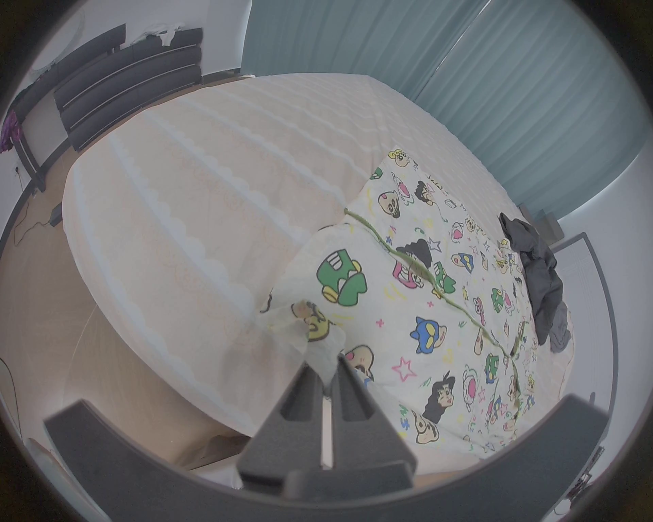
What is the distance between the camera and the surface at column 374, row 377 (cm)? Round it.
Approximately 14 centimeters.
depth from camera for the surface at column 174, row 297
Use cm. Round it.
The depth is 11 centimeters.
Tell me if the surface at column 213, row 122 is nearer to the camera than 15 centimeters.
no
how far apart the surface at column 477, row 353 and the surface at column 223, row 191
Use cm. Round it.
They're about 37 centimeters apart.
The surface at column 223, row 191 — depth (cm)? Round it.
Its depth is about 16 centimeters.
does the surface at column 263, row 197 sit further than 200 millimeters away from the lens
no
